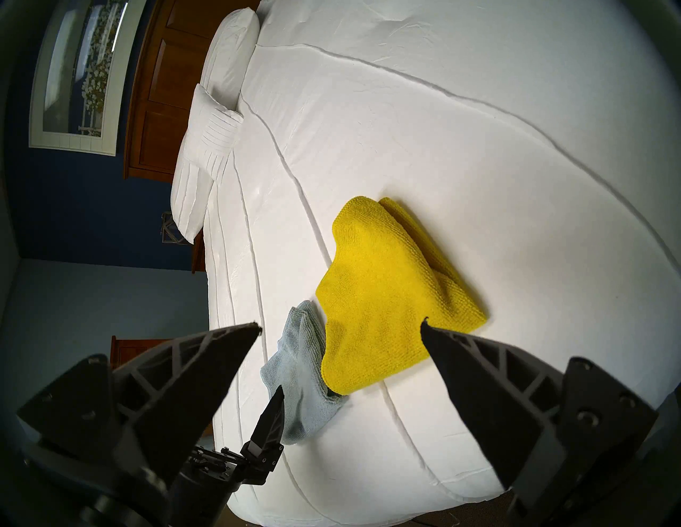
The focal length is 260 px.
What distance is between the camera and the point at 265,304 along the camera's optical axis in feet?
1.671

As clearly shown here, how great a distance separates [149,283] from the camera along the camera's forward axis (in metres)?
2.378

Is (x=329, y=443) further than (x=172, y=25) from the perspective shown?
No

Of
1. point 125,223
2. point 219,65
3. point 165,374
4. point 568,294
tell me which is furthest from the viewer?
point 125,223

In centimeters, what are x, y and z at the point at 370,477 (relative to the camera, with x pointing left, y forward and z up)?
(-3.2, 22.1, -21.2)

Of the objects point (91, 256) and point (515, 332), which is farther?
point (91, 256)

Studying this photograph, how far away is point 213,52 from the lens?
97.9cm

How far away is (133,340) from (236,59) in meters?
1.783

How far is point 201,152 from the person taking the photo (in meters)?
1.121

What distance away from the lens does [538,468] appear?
0.141 feet

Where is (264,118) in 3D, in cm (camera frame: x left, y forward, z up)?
(20.2, 68.8, 39.1)

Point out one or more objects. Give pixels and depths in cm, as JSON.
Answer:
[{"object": "yellow towel", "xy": [387, 294], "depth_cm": 20.7}]

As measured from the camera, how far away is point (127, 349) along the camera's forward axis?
1.496 meters

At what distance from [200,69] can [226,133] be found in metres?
0.963

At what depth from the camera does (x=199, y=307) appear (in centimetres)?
244.0

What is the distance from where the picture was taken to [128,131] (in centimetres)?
150.1

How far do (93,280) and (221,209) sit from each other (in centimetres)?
212.6

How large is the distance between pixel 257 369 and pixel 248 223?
406mm
